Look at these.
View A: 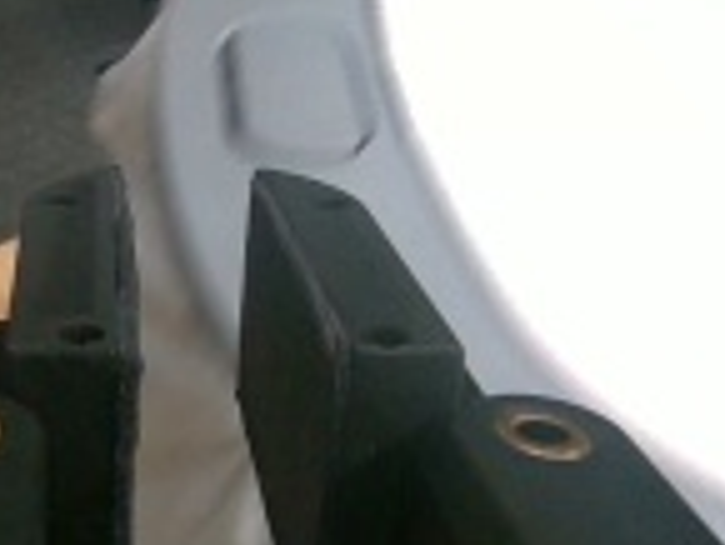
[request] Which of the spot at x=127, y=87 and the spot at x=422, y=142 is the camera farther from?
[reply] the spot at x=127, y=87
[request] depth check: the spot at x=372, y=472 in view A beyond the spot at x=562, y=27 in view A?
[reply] nope
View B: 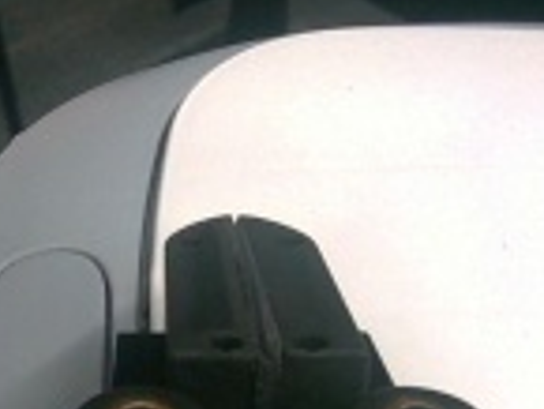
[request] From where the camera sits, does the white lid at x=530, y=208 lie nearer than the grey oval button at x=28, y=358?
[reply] nope
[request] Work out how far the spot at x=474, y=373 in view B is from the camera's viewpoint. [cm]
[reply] 10.7 cm
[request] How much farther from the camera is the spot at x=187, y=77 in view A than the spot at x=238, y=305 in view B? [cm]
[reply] 9.1 cm
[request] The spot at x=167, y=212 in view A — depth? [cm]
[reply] 15.7 cm
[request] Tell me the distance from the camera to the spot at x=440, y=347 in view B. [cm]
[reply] 11.4 cm
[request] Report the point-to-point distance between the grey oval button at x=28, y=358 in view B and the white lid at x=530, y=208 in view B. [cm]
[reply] 8.6 cm
